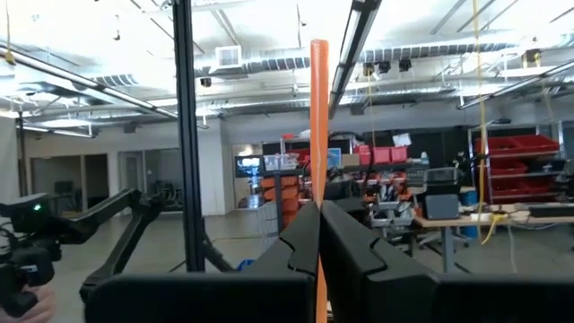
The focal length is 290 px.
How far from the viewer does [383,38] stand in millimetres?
3900

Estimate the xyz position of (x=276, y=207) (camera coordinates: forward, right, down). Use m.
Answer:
(2.891, -0.115, 0.442)

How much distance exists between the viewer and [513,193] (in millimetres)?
4218

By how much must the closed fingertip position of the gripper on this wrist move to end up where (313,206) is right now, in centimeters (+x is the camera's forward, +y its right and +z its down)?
(-1.2, -0.2, -0.4)

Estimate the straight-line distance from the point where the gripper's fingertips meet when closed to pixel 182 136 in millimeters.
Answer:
632

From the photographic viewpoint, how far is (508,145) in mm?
4381

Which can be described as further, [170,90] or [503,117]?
[503,117]

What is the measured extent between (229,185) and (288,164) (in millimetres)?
2492

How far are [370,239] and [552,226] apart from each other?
598.1 centimetres

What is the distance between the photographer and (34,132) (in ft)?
16.147

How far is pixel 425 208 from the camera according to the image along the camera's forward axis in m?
2.250

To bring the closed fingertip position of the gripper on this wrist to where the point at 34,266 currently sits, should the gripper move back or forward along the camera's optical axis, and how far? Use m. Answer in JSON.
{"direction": "forward", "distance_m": 0.383}

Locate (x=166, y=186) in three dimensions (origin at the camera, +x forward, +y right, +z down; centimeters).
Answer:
(506.8, -214.3, 40.1)

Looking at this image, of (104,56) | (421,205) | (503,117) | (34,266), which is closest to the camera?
(34,266)

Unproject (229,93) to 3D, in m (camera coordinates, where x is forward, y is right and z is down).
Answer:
(4.816, -0.985, -1.160)

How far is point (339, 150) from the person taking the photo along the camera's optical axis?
88.53 inches

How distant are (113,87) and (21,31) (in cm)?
109.8

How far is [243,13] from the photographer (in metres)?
3.260

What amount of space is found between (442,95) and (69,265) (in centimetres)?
619.2

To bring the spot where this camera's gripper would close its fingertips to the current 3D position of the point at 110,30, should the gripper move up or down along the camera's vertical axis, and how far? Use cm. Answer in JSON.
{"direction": "up", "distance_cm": 155.0}

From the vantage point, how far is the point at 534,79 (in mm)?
4381

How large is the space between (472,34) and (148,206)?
4472mm

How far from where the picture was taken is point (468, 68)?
4566mm

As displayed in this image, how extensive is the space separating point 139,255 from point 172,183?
1473 millimetres

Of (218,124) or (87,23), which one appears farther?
(218,124)

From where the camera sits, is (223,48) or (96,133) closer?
(223,48)

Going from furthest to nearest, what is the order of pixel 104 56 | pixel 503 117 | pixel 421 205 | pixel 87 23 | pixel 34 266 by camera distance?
1. pixel 503 117
2. pixel 104 56
3. pixel 87 23
4. pixel 421 205
5. pixel 34 266
